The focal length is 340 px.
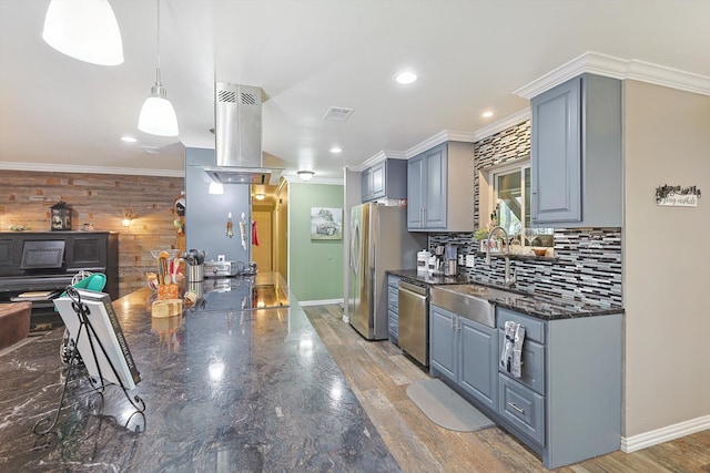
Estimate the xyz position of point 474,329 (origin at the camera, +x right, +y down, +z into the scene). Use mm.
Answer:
(899, 702, 2537)

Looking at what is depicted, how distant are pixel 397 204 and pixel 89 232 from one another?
4.32 meters

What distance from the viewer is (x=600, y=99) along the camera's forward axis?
6.58ft

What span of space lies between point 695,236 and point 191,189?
172 inches

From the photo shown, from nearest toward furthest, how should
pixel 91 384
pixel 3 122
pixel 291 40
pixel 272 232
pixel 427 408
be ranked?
1. pixel 91 384
2. pixel 291 40
3. pixel 427 408
4. pixel 3 122
5. pixel 272 232

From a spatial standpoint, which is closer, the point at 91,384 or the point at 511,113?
the point at 91,384

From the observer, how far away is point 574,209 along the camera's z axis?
2039 millimetres

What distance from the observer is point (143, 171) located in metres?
5.36

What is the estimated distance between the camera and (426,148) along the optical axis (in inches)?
149

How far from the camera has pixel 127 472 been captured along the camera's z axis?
2.16 feet

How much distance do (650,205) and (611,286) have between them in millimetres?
547

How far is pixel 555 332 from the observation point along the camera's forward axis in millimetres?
1913

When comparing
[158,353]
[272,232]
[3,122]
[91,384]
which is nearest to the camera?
[91,384]

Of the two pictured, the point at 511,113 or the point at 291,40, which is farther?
the point at 511,113

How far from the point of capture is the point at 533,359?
2.01 metres

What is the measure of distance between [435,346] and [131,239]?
498cm

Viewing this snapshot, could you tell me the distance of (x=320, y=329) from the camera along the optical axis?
15.5 ft

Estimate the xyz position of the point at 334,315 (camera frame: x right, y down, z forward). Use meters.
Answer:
(-0.34, 1.29, 5.50)

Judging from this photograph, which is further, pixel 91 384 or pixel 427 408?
pixel 427 408

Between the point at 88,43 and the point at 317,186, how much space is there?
17.2 feet

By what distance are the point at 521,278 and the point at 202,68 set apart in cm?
286

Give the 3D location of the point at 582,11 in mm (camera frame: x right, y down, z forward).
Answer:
(1033, -1020, 1525)

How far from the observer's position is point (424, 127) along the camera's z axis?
325 centimetres
